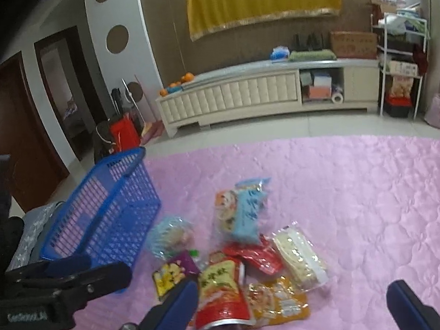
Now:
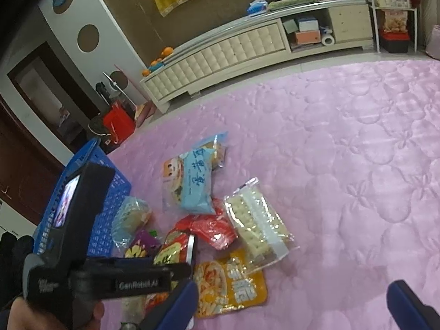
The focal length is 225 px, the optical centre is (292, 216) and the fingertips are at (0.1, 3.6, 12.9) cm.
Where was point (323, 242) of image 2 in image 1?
[351, 275]
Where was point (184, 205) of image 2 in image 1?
[235, 234]
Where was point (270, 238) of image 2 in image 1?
[315, 269]
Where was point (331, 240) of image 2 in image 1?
[357, 274]
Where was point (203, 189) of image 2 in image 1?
[255, 224]
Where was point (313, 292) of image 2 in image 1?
[343, 310]
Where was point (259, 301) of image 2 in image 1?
[302, 316]
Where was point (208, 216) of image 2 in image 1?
[255, 246]
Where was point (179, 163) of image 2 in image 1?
[233, 197]
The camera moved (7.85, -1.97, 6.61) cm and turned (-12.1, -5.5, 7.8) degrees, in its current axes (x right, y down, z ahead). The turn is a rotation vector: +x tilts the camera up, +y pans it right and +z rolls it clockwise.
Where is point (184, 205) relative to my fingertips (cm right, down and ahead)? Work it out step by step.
Match in image 1: (235, 234)
Lens distortion: too large to triangulate
Estimated depth ≈ 24.9 cm
Right of the camera ≈ -13.1 cm
Down from the camera ≈ -1.3 cm
From the fingertips = (right, down, depth) − fingertips = (-13.1, -1.3, 24.9) − (0.1, 3.6, 12.9) = (-13.2, -4.9, 12.0) cm
If I closed now, would that point be between the fingertips? no
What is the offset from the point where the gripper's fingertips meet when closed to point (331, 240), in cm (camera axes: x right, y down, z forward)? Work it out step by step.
Match in image 1: (357, 274)
Lens distortion: too large to triangulate
Estimated depth ≈ 20.7 cm
Right of the camera = (x − centre x) × depth ÷ focal length = (331 − 292) × 20.7 ÷ 225 = 3.6 cm
Down from the camera = (y − centre y) × depth ÷ focal length = (240 − 216) × 20.7 ÷ 225 = 2.2 cm
From the fingertips = (right, down, depth) − fingertips = (3.6, 2.2, 20.7) − (0.1, 3.6, 12.9) = (3.5, -1.4, 7.8) cm
If I closed now, would that point be between the fingertips? no
